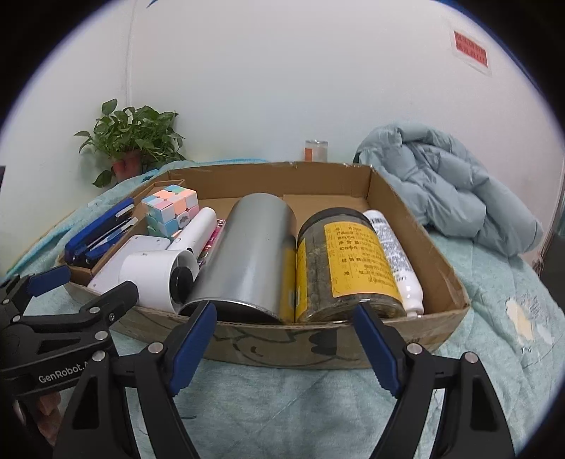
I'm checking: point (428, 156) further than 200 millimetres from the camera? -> yes
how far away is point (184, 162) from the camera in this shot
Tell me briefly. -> Maybe 729 millimetres.
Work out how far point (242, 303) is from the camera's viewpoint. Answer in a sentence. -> I'd estimate 124 millimetres.
